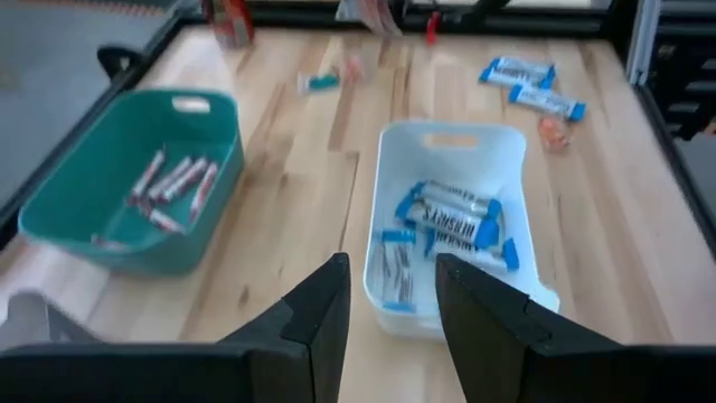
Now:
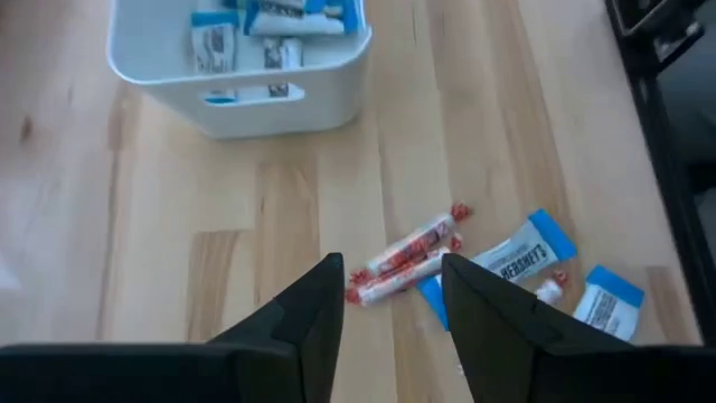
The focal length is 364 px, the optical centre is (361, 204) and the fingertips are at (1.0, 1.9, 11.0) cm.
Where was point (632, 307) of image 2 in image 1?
out of view
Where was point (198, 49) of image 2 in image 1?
[391, 263]
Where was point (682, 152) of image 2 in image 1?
out of view
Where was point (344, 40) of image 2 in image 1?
[506, 274]
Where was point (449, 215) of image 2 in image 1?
out of view
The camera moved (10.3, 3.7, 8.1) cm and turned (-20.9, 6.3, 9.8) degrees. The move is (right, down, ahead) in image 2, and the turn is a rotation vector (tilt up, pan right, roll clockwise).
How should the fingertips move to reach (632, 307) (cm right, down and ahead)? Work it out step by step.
Same point in image 1: out of view, so can't triangulate
Depth by eye ≈ 21.4 cm
Right of the camera ≈ 16.2 cm
Down from the camera ≈ 6.1 cm
Offset = (right, down, depth) - fingertips = (16.2, 6.1, 21.4) - (1.0, 1.9, 11.0) = (15.2, 4.2, 10.4) cm
Is that point where the fingertips would close? no
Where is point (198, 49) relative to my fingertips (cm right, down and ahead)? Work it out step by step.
Same point in image 1: (391, 263)
Lens distortion: small
Without the rotation = (391, 263) rotated by (20.9, -6.3, -9.8) degrees = (349, 127)
Disparity in x = 349 - 198 = 151 px
Pixels from centre = 349 - 361 = -12 px
Depth = (focal length × move right - pixels from centre × move ahead) / disparity = (364 × 10.3 - (-12) × 8.1) / 151 = (3749.2 - (-97.2)) / 151 = 3846.4 / 151 = 25.5 cm
Right of the camera ≈ -11.5 cm
Down from the camera ≈ -11.0 cm
Offset = (right, down, depth) - fingertips = (-11.5, -11.0, 25.5) - (1.0, 1.9, 11.0) = (-12.5, -12.9, 14.5) cm
Is that point where the fingertips would close? no
